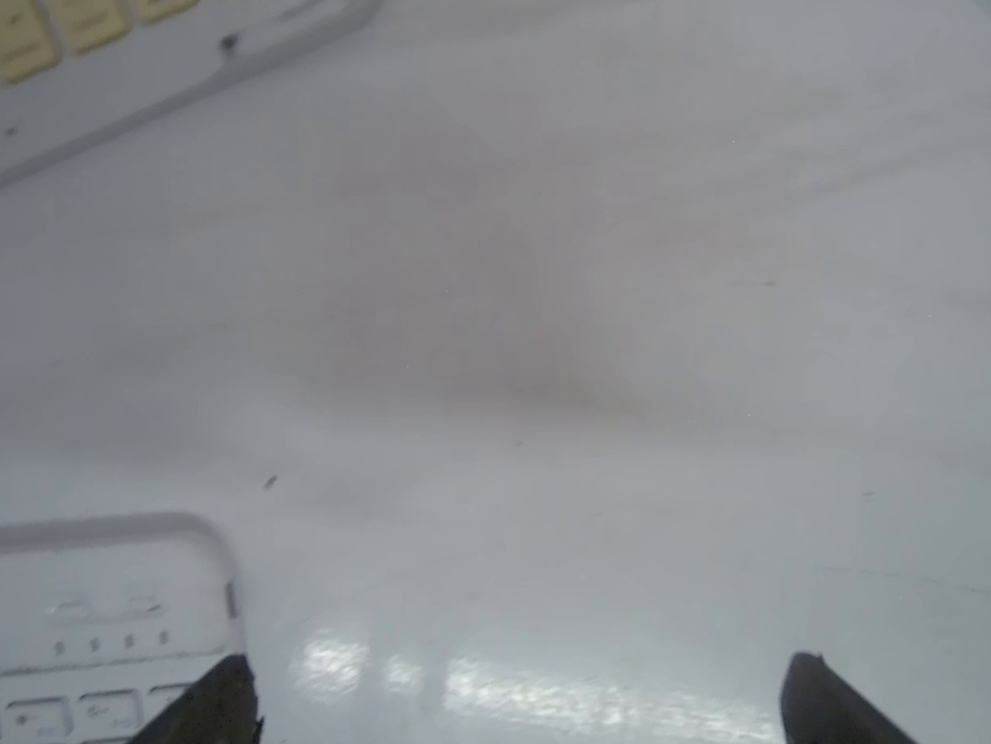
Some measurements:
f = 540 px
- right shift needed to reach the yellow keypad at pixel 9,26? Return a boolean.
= False
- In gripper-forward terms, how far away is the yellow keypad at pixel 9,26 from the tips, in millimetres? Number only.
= 80
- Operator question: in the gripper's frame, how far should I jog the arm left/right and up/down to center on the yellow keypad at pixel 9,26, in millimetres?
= left by 116 / up by 101
